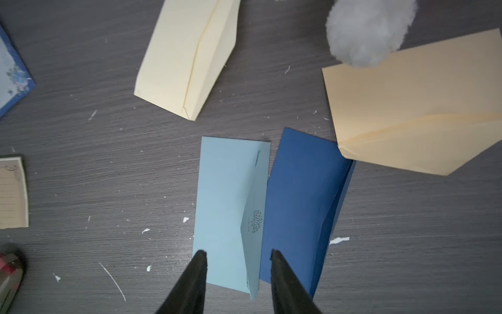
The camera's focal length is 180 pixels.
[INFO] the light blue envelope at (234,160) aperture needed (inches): 4.2
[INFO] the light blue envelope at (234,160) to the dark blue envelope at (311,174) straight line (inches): 4.5
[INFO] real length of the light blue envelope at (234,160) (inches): 8.6
